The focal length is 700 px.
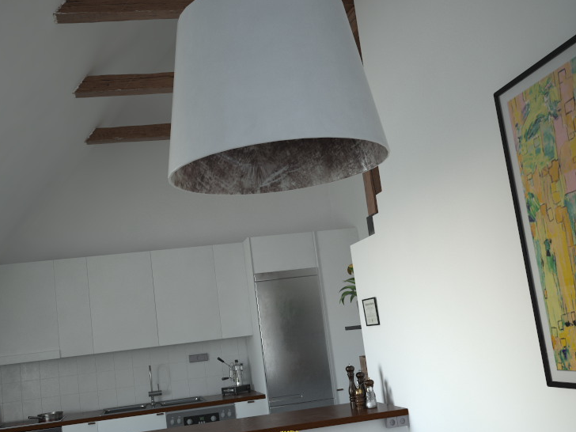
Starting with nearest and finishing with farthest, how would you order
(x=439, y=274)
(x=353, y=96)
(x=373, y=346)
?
1. (x=353, y=96)
2. (x=439, y=274)
3. (x=373, y=346)

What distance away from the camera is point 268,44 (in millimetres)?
1963

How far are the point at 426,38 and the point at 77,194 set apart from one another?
455 centimetres

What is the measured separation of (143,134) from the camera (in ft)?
22.5

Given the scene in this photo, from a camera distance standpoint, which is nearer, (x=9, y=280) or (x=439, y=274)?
(x=439, y=274)

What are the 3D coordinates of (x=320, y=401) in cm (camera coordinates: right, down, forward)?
(30, 170, 641)

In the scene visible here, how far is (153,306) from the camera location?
6.56 metres

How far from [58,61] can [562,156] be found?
349cm

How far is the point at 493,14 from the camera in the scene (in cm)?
294

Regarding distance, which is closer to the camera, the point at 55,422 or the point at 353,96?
the point at 353,96

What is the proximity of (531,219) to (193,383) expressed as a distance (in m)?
4.90

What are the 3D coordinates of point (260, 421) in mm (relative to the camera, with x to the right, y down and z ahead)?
(-172, 1289, 4385)

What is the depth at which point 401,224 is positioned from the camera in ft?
13.4

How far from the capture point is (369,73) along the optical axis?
4.37 m

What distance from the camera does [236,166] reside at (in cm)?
252

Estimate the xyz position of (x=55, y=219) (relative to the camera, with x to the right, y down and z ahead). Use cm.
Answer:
(-234, 4, 697)

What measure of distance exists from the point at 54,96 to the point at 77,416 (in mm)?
2917

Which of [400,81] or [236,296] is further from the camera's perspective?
[236,296]

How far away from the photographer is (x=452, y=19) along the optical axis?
328 centimetres

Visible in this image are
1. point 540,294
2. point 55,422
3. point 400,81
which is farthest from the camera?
point 55,422

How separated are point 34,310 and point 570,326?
505 centimetres

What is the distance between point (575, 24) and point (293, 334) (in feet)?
14.7

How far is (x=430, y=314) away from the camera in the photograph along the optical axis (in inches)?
149
